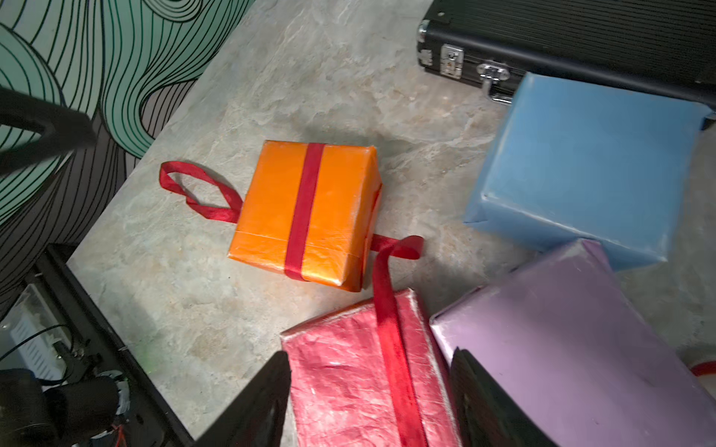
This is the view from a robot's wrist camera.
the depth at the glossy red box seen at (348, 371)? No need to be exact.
Approximately 21 centimeters.
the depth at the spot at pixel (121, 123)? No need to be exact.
Approximately 46 centimeters.
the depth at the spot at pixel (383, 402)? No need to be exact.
Approximately 20 centimeters.
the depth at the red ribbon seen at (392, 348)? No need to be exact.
Approximately 21 centimeters.
